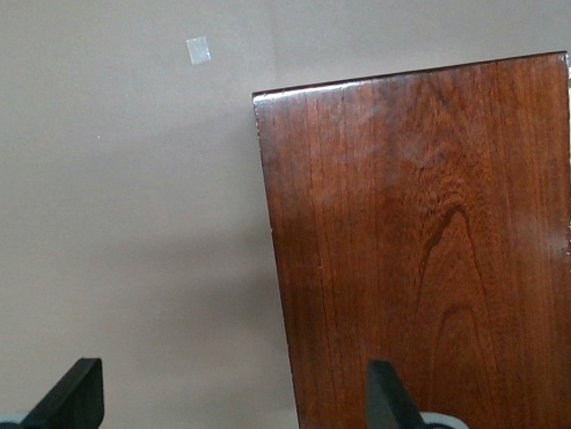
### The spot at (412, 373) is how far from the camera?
around 40.8 centimeters

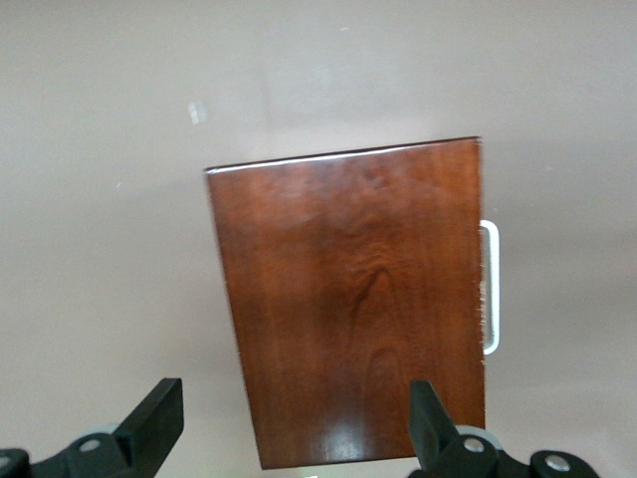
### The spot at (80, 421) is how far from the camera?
around 66.8 centimeters

